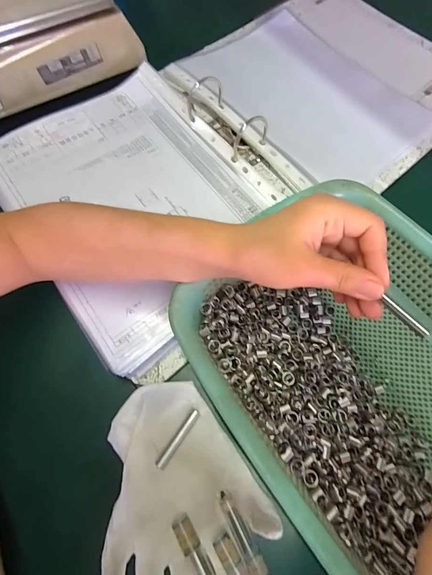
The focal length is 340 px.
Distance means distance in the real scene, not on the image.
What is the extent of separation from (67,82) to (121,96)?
0.205ft

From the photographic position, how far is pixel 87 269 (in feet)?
0.95

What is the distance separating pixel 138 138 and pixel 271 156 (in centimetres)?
16.0

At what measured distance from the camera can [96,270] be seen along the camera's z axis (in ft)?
0.95

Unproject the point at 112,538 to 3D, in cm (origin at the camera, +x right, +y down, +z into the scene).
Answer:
(-7.3, 18.1, 27.8)

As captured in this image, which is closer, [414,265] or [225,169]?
[414,265]

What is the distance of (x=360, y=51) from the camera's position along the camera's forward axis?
0.51 m

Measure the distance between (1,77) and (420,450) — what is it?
550 millimetres

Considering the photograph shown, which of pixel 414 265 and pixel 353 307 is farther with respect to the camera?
pixel 414 265

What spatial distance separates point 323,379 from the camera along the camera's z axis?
29.4 centimetres

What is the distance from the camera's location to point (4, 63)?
35.9 centimetres

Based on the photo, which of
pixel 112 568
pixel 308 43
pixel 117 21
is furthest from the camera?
pixel 308 43

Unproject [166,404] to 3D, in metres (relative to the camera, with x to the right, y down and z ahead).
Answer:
(-0.040, 0.098, 0.309)

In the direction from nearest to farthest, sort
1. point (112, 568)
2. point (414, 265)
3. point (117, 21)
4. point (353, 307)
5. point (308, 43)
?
point (353, 307) < point (112, 568) < point (414, 265) < point (117, 21) < point (308, 43)

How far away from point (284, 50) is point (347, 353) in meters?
0.43

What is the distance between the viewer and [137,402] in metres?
0.31

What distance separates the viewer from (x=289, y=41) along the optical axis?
459 mm

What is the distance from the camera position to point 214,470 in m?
0.29

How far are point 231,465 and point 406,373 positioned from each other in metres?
0.18

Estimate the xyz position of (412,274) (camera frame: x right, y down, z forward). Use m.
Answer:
(0.185, -0.012, 0.303)

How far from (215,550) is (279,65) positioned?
1.828ft

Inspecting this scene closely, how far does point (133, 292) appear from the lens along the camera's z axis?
328 millimetres

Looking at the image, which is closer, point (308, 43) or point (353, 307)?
point (353, 307)
